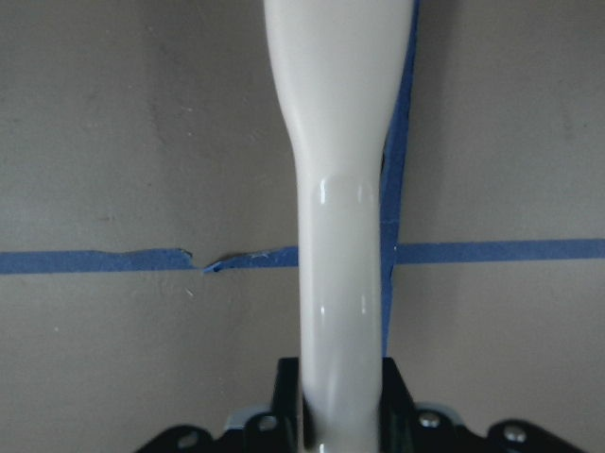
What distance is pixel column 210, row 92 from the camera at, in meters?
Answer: Around 0.16 m.
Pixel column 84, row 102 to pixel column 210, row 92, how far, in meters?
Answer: Looks like 0.05 m.
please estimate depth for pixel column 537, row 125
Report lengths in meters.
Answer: Somewhere near 0.18 m.
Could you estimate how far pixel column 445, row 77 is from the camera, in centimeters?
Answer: 17 cm or so.
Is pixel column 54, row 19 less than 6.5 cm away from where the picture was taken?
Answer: no
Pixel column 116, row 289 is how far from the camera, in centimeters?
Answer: It's 19 cm away.
